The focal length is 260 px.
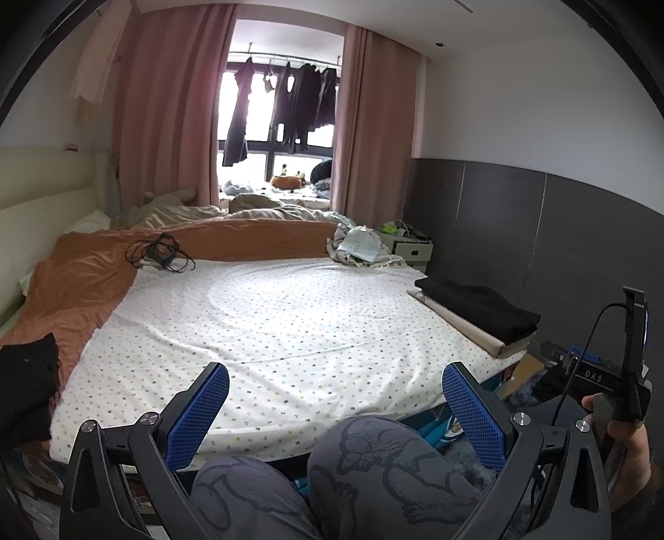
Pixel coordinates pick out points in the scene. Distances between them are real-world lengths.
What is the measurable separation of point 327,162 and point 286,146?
59.4 cm

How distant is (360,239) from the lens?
1.262 m

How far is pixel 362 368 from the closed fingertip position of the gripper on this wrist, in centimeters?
39.6

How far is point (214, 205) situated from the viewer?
62.75 inches

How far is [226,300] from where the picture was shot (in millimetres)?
705

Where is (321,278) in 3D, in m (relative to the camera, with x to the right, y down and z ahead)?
(-0.047, -0.039, 0.954)

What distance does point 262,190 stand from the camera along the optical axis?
2.172 m

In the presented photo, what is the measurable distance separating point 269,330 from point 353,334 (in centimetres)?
20.5

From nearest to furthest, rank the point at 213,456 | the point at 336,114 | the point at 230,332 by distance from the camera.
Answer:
the point at 213,456, the point at 230,332, the point at 336,114

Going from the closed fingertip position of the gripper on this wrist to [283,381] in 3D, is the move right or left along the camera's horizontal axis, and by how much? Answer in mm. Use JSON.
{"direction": "left", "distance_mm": 93}

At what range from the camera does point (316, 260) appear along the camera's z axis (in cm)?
111.6

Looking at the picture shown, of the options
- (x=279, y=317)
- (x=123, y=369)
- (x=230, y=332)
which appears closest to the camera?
(x=123, y=369)

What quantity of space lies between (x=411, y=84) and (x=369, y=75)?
1.670 ft

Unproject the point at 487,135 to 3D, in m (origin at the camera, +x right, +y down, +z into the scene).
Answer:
(1.131, -1.133, 1.384)

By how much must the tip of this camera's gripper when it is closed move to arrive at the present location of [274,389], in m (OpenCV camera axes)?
(-0.105, 0.143, 0.287)

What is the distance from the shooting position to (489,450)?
0.063 meters

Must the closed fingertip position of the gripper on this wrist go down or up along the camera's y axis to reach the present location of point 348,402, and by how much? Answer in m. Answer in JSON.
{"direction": "down", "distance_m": 0.164}

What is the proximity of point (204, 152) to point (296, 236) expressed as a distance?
0.995 metres

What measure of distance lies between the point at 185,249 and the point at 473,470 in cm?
136.5

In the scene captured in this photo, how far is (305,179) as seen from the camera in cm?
257.8

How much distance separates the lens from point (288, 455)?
326 mm

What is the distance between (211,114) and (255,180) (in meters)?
1.179

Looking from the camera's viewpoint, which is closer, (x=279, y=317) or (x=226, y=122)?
(x=279, y=317)

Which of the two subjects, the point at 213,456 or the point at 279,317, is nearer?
the point at 213,456

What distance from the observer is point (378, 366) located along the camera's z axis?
0.512 m

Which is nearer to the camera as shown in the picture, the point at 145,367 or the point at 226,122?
the point at 145,367

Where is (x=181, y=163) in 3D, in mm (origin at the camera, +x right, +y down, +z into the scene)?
(-1056, -864, 1380)
